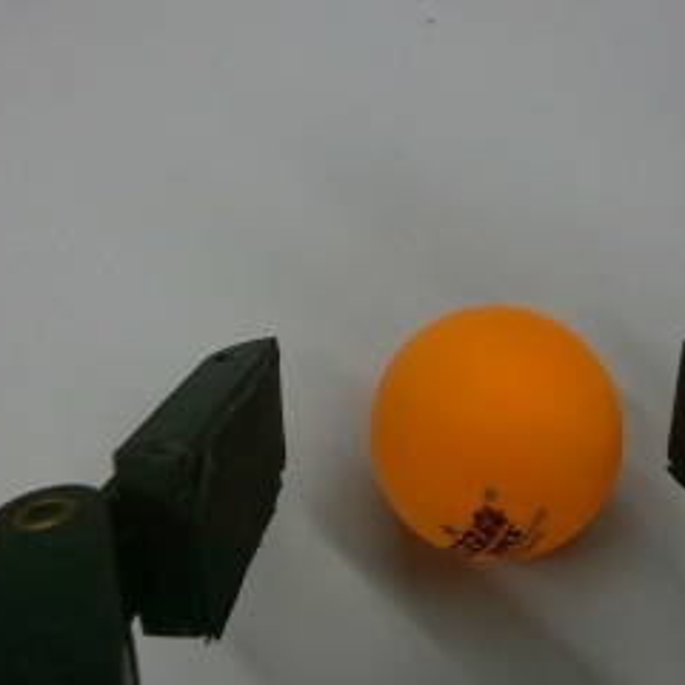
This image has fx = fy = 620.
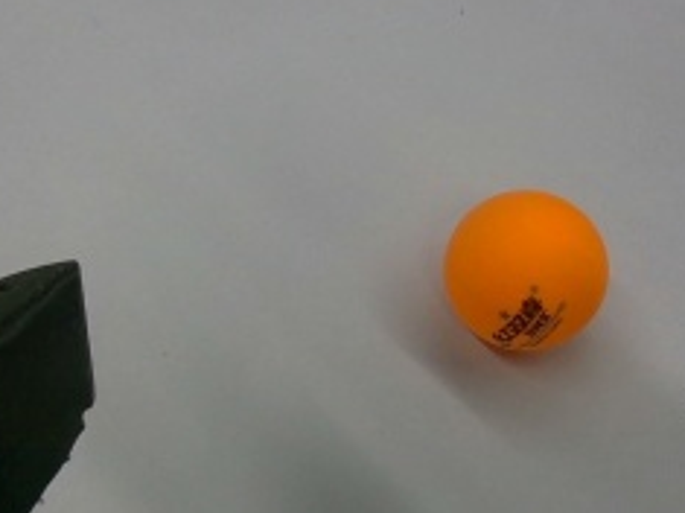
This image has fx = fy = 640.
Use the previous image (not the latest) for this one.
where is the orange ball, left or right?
right
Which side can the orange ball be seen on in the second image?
right
